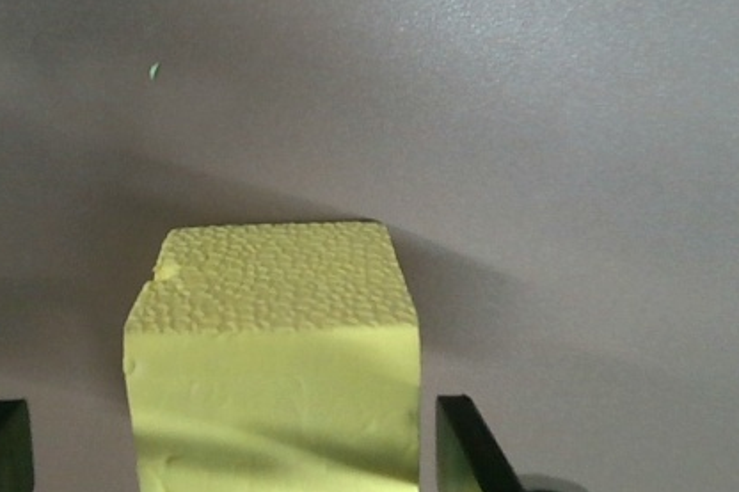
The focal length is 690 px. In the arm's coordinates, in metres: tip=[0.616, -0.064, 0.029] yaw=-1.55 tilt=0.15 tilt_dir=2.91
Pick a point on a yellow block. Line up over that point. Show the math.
Yellow block: pixel (270, 411)
Where the gripper would land: (234, 405)
Gap right in the image ~ 0.010 m
Gap up in the image ~ 0.017 m
Image right, in the arm's axes = (cos(yaw), sin(yaw)) = (cos(-1.55), sin(-1.55)) = (0.021, -1.000)
Image up, in the arm's axes = (-sin(yaw), cos(yaw)) = (1.000, 0.021)
Move = gap right * image right + gap up * image up = 0.010 * (0.021, -1.000) + 0.017 * (1.000, 0.021) = (0.017, -0.010) m
New position = tip + move = (0.616, -0.064) + (0.017, -0.010) = (0.633, -0.074) m
Distance to move = sqrt(0.017**2 + (-0.010)**2) = 0.01972 m
Lined up before moving (within 0.02 m)? 0.01972 < 0.02, so yes
